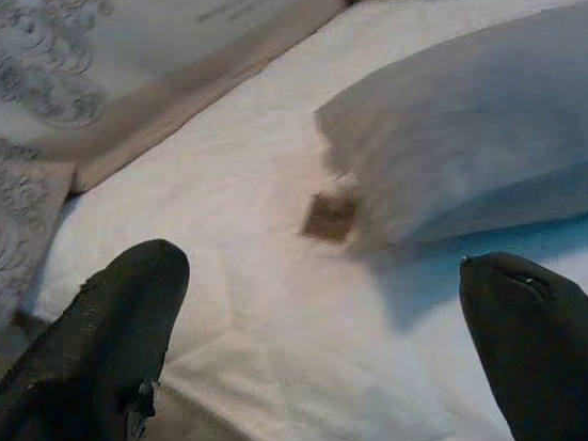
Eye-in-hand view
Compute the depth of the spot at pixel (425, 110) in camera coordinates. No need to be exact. 30 cm from the camera.
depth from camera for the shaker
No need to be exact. I can't tell, because I don't see any shaker.
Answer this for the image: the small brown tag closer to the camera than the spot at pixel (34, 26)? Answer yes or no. Yes
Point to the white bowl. I don't see a white bowl.
